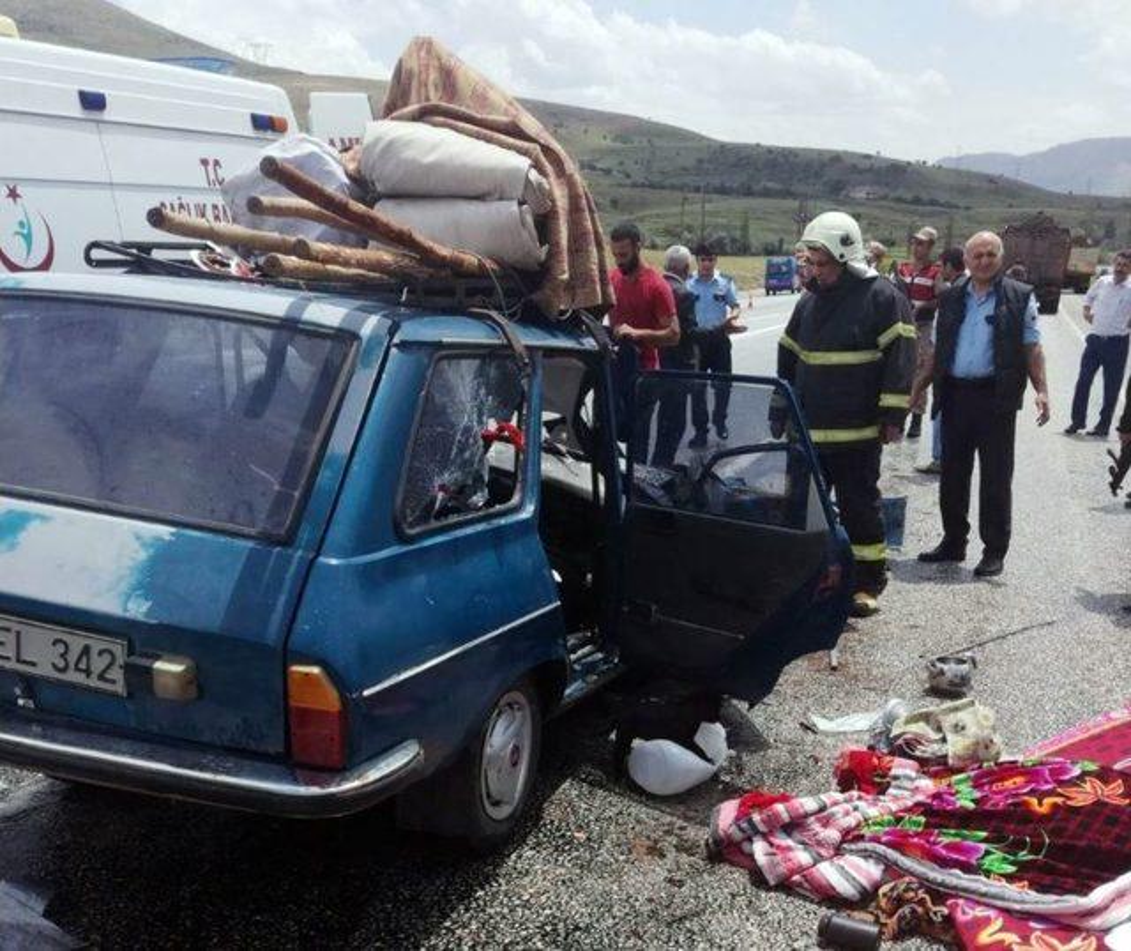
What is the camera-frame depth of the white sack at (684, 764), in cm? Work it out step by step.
Opposite edges: (627, 774), (729, 750)
Physical size parallel to the image plane ~ 35.9 cm
Size in pixels = sqrt((729 - 627)**2 + (774 - 750)**2) = 105 px
Focal length ~ 1080 px
Distance from the camera = focal length * physical size / size in pixels = 1080 * 35.9 / 105 = 369.3 cm
